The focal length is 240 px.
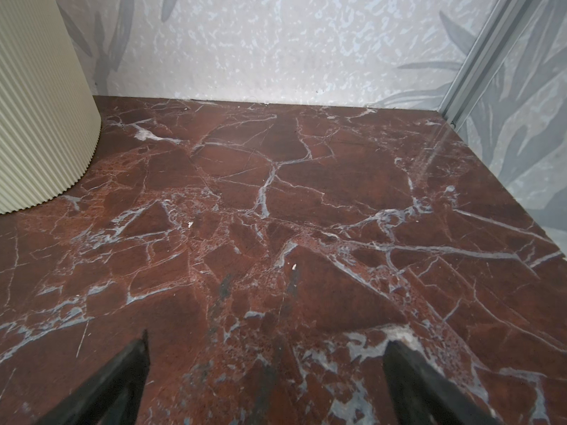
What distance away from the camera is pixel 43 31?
7.55 inches

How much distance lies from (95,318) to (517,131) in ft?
1.675

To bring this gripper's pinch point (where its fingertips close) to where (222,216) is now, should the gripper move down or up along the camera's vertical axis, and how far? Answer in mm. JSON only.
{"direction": "up", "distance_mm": 47}

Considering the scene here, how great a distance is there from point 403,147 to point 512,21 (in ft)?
0.701

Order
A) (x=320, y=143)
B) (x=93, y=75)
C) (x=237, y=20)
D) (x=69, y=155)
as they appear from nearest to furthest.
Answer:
(x=69, y=155) → (x=320, y=143) → (x=237, y=20) → (x=93, y=75)

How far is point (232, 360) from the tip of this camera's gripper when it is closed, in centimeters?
7.4

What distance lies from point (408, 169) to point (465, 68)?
0.750 feet

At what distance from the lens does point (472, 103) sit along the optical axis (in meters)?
0.411

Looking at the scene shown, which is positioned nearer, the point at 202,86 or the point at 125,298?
the point at 125,298

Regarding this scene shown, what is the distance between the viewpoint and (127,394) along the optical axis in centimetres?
7.6

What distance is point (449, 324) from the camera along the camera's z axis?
184 mm

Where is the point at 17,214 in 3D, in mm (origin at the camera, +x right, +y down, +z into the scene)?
(-249, 2, 202)

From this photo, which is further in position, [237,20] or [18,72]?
[237,20]

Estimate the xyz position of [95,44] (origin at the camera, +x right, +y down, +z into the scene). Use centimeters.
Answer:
(-29.3, -24.4, 34.8)

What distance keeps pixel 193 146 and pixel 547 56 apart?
0.441m

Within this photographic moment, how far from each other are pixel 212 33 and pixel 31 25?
22.7 centimetres

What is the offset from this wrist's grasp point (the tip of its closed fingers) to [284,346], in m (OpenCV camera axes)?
(0.009, 0.033, 0.067)

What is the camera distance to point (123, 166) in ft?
0.848

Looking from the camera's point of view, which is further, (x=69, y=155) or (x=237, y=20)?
(x=237, y=20)

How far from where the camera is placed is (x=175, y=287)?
0.583 feet

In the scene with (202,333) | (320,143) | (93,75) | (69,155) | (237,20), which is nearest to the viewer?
(202,333)

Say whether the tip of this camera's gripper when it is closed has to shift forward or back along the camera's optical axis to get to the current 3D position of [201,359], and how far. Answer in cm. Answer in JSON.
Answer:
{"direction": "forward", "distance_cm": 5.6}

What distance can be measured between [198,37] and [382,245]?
1.231ft

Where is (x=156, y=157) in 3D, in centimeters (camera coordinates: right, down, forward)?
(-15.2, -6.2, 27.4)

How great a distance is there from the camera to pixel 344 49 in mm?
379

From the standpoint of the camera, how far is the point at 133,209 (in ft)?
0.724

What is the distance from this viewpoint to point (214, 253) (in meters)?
0.200
